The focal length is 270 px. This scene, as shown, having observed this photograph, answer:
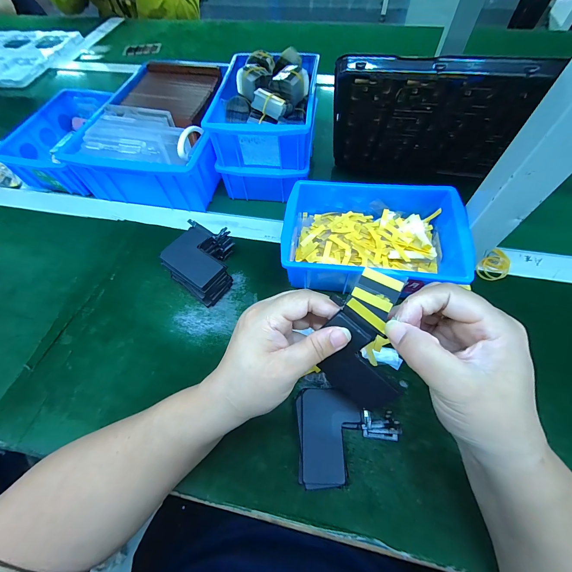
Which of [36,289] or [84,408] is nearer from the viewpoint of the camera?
[84,408]

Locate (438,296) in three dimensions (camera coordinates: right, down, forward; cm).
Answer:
(9.4, 0.6, 16.7)

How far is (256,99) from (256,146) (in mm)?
58

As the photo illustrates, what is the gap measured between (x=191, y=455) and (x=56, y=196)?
19.32 inches

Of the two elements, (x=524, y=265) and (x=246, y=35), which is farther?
(x=246, y=35)

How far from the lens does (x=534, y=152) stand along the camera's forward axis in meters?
0.22

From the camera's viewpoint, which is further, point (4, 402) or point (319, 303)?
point (4, 402)

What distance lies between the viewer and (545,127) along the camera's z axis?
207mm

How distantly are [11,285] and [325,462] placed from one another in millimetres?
452

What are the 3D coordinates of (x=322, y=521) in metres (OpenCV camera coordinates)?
(0.031, 0.201, 0.232)

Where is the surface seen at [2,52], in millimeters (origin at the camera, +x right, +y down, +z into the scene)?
(-817, -675, 782)

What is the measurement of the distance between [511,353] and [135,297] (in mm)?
375

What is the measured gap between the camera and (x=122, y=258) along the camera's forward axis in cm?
38.0

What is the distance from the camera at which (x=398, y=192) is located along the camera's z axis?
0.35 m

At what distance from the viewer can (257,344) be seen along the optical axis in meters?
0.18

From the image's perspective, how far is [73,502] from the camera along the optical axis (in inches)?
7.26

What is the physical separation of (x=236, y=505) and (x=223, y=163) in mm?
390

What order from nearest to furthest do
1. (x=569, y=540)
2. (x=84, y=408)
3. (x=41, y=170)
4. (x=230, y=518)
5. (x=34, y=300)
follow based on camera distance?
(x=569, y=540) → (x=84, y=408) → (x=230, y=518) → (x=34, y=300) → (x=41, y=170)

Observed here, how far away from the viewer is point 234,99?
36.0 centimetres

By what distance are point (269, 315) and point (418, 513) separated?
0.22 m

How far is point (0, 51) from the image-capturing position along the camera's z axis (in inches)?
30.77

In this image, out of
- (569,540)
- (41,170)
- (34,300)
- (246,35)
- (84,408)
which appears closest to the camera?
(569,540)

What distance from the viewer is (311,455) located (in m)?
0.24
